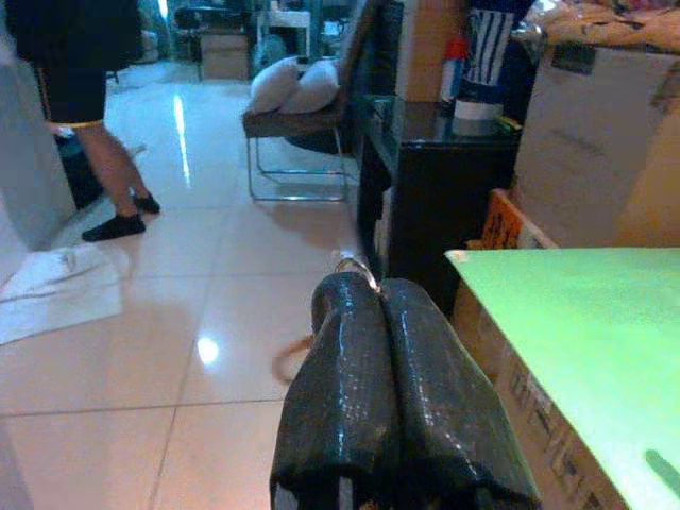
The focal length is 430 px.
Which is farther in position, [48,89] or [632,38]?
[48,89]

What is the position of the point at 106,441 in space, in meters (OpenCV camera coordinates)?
(-0.457, 0.360, 0.827)

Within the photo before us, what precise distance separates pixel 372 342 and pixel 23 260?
147.1 centimetres

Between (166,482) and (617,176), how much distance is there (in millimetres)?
908

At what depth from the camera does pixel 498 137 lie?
3.155 ft

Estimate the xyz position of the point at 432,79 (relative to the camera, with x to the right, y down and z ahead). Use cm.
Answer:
(24.4, -47.8, 116.4)

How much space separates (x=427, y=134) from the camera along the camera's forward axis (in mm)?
956

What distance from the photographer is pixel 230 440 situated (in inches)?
32.98

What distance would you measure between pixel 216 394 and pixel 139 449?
0.559ft

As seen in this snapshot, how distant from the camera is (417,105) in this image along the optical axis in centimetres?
116.0

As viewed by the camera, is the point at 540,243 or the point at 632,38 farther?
the point at 540,243

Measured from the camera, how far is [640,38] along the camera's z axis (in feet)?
2.050

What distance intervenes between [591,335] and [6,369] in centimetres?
112.7

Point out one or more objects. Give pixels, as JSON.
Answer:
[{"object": "small metal key ring", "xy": [356, 269]}]

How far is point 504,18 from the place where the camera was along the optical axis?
979 millimetres

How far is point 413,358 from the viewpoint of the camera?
0.066 metres

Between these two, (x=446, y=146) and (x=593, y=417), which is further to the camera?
(x=446, y=146)

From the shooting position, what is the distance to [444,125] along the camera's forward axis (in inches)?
39.94
